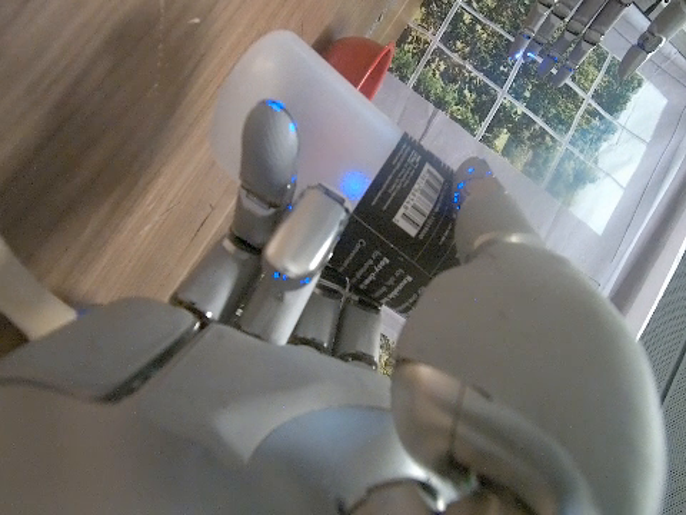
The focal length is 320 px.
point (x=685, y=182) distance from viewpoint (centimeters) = 79.8
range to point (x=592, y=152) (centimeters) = 78.4
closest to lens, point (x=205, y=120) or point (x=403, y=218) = point (x=403, y=218)
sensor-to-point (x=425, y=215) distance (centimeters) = 11.4
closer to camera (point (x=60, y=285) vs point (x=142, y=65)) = point (x=142, y=65)
